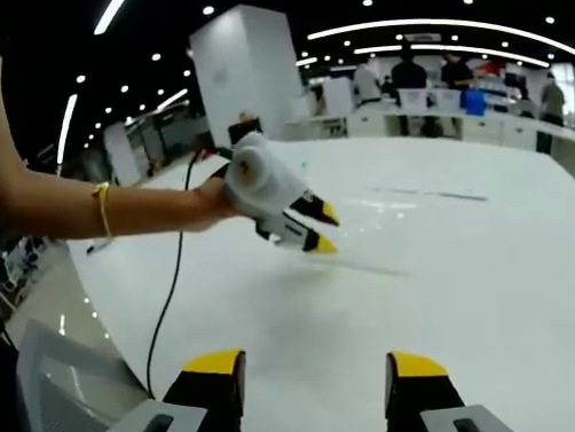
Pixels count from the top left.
1. How far into the scene is the spot at pixel (249, 267), counting from the camera?
A. 97.9 centimeters B. 154.3 centimeters C. 39.4 centimeters D. 62.1 centimeters
C.
2. How far away from the viewer does the bag near (363, 267) sit?
A. 22.8 centimeters B. 11.1 centimeters C. 32.7 centimeters D. 15.9 centimeters
C.
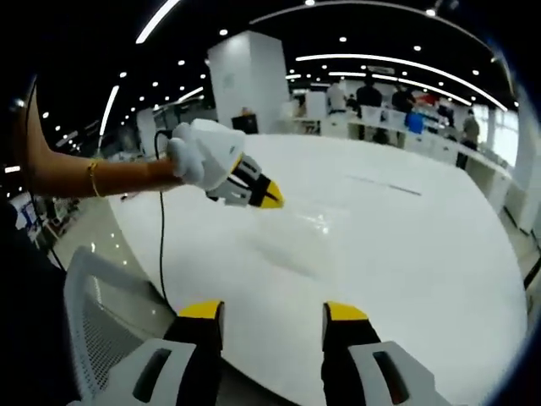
3. How far into the scene is the bag near (317, 222), counting from the camera?
A. 61.0 centimeters B. 37.1 centimeters C. 22.6 centimeters
B.
4. How far away from the viewer does the white pillar near (249, 80) sit?
A. 438.1 centimeters B. 212.6 centimeters
B.
